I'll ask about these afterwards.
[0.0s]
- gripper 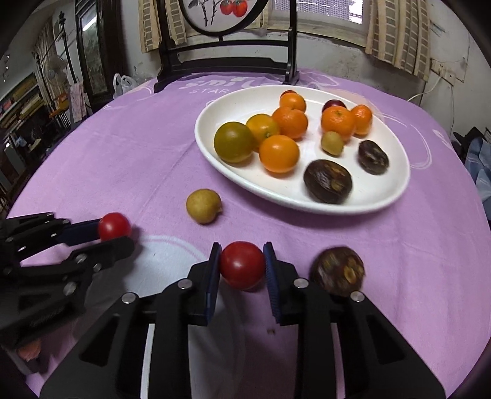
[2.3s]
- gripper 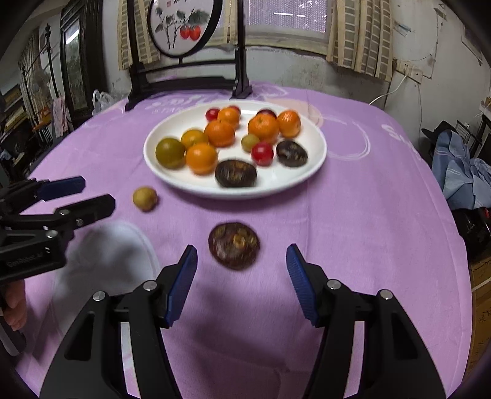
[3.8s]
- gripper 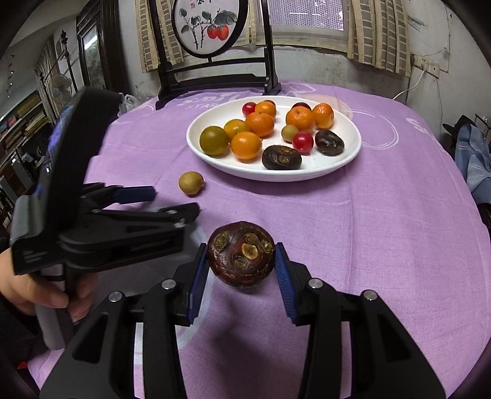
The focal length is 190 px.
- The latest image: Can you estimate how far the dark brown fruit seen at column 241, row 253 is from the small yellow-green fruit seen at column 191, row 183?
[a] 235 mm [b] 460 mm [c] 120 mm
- c
